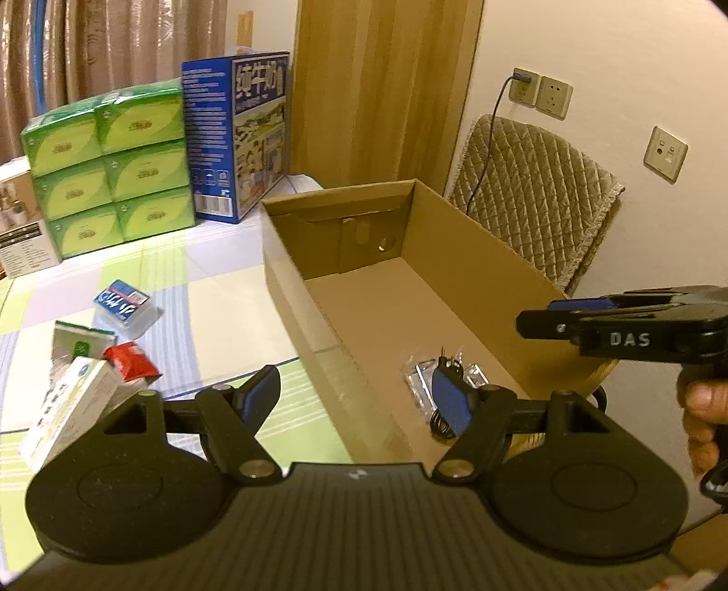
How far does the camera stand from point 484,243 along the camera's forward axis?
13.71 inches

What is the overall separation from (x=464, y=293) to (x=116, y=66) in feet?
4.578

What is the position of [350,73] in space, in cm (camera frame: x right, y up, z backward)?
(-1.5, 45.1, -60.6)

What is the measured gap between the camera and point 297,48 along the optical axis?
51.8cm

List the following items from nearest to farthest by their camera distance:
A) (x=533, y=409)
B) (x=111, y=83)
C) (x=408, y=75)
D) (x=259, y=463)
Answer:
(x=259, y=463) < (x=533, y=409) < (x=408, y=75) < (x=111, y=83)

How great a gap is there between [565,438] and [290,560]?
6.3cm

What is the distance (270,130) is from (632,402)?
3.262 ft

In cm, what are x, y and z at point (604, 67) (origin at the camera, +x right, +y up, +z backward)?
(50.9, 45.8, -44.5)

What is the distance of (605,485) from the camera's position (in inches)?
1.73

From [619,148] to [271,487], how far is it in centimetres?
77.6

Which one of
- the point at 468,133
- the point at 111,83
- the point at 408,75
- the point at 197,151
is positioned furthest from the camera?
the point at 111,83

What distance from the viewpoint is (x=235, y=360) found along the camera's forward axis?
0.341m

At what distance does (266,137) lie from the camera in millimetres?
554

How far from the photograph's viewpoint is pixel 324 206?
0.384m

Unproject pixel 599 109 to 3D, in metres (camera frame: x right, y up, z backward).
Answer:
(0.504, 0.376, -0.501)

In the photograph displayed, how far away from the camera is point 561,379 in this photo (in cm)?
28.6

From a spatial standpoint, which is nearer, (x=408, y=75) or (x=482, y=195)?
(x=408, y=75)

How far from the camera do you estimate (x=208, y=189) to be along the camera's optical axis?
0.496 meters

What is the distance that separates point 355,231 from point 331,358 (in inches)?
9.10

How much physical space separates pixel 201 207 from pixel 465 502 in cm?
57.6

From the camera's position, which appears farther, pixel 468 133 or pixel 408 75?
pixel 468 133

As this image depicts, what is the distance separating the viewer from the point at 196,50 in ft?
3.217

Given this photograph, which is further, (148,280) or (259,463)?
(148,280)
